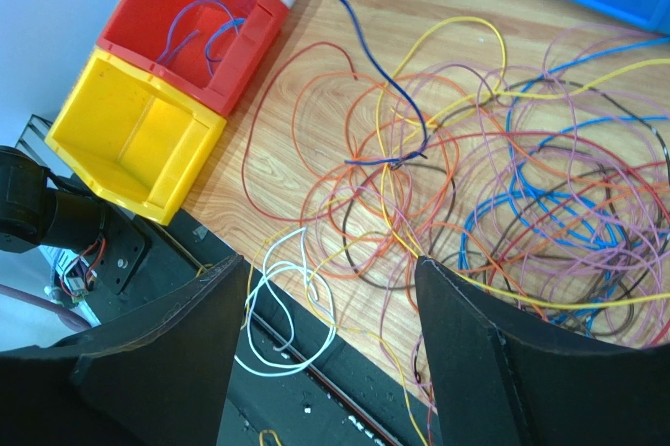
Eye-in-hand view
Operator: Is the yellow bin near x=135, y=134 more than 11 inches from the gripper's fingertips in a straight line? Answer yes or no.
Robot: Yes.
Operator: Does the red bin near x=133, y=39 have to move left or right to be centred horizontally in the picture?
Robot: Right.
Operator: Picture-wise, is the red bin near x=133, y=39 up or down from the yellow bin near x=135, y=134?
Robot: Up.
